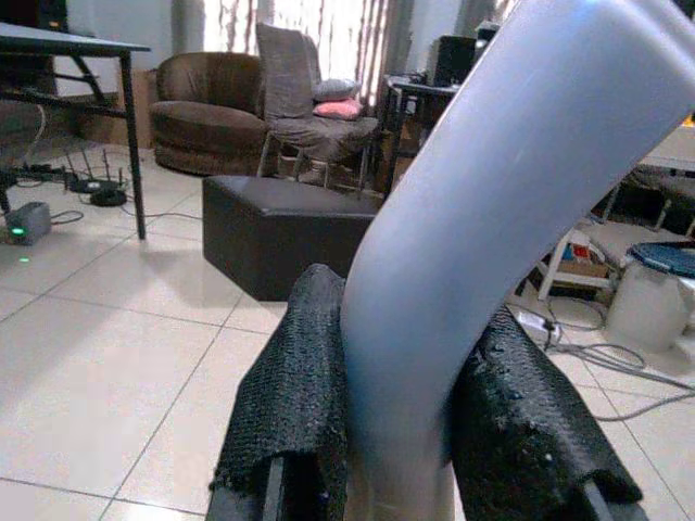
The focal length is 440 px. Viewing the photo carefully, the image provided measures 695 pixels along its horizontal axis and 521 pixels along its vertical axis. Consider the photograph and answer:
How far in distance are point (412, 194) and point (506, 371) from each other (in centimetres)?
2.9

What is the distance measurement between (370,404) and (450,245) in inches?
1.11

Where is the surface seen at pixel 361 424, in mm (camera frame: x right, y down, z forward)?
(2, 27, 71)

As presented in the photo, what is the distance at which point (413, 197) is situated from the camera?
64mm

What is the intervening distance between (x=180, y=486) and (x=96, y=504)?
12.7 centimetres

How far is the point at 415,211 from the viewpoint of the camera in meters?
0.063

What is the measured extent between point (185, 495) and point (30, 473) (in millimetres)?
259

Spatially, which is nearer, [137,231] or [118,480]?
[118,480]

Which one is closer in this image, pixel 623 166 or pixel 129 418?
pixel 623 166

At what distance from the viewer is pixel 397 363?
6.5cm

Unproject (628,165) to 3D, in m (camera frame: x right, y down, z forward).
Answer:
(0.040, -0.013, 0.063)

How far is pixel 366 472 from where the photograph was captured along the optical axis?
75 mm

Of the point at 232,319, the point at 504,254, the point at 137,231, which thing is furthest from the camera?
the point at 137,231

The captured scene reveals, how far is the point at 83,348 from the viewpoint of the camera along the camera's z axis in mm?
1007

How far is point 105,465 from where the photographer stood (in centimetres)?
76.1

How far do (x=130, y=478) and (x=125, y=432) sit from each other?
103mm

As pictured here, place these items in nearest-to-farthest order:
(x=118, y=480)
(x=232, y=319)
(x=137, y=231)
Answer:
(x=118, y=480) → (x=232, y=319) → (x=137, y=231)

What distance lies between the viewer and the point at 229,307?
1246mm

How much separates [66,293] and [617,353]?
1586mm

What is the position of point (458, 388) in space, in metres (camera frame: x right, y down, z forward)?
(0.017, 0.020, 0.068)

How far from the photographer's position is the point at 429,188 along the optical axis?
2.46 inches

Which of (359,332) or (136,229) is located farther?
(136,229)

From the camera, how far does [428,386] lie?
0.066 meters
